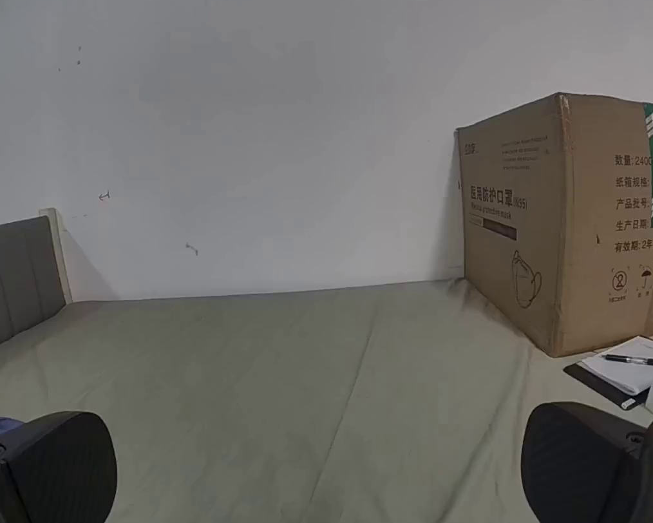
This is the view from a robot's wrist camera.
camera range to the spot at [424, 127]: 1.09 m
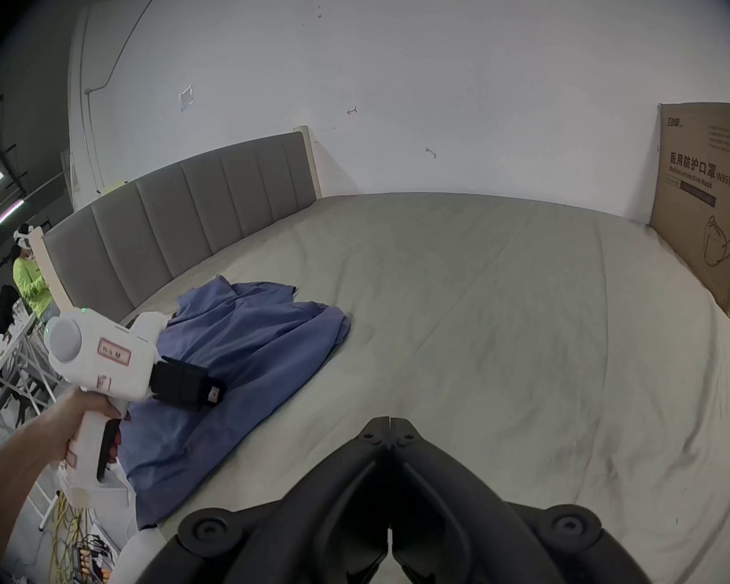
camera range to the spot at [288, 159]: 1.04 m
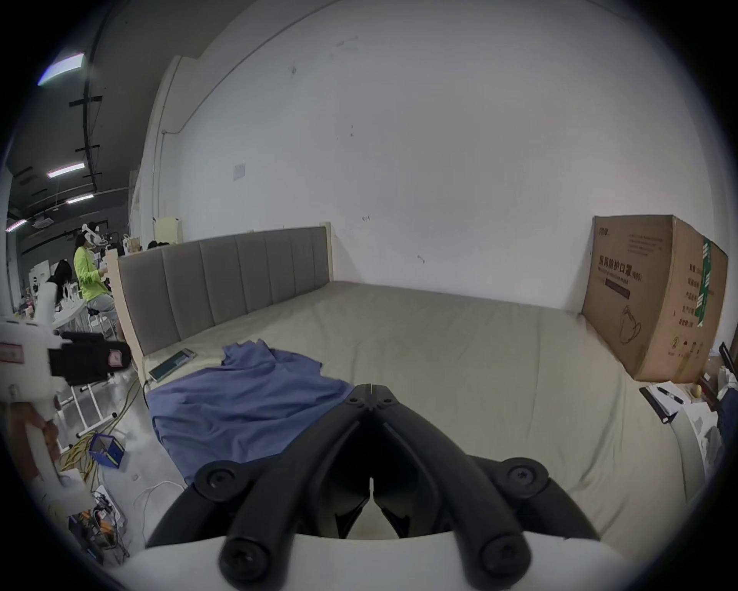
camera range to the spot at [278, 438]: 0.29 m
